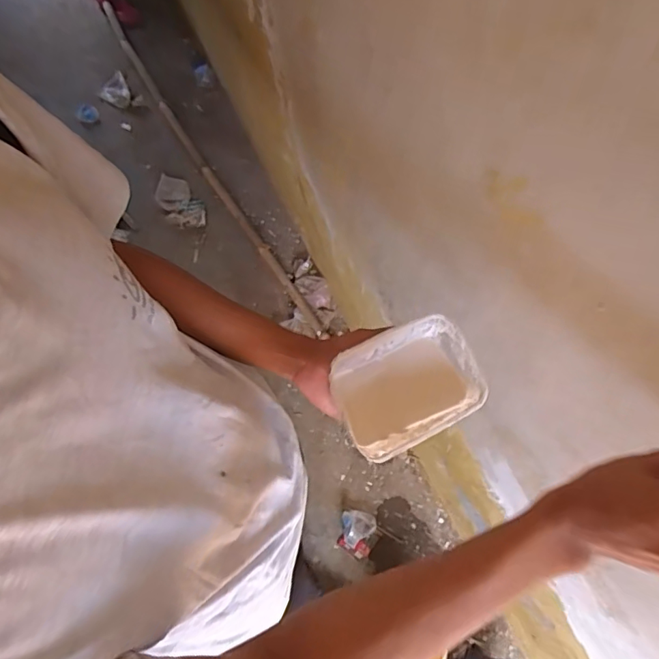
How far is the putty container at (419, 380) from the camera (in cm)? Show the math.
Edges: (341, 418), (472, 352)
True span ≈ 16.4 cm
Span in pixels = √((472 − 341)² + (418 − 352)²) = 147 px
Focal length ≈ 510 px
Distance from the camera = focal length × true span / span in pixels = 510 × 16.4 / 147 = 56.9 cm
